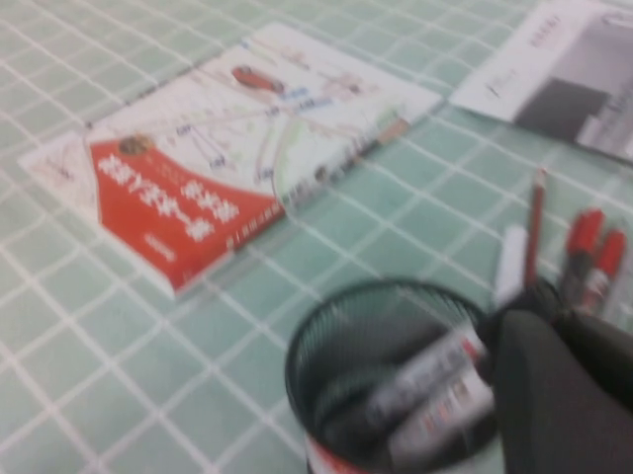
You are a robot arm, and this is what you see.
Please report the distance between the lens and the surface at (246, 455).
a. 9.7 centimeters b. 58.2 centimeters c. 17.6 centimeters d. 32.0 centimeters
d.
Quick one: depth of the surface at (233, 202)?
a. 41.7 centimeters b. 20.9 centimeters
a.
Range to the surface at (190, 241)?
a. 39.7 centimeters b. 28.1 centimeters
a.
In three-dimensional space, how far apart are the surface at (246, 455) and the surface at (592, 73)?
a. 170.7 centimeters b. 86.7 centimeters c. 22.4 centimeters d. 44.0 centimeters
d.
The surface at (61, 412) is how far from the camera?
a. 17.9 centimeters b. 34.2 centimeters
b.
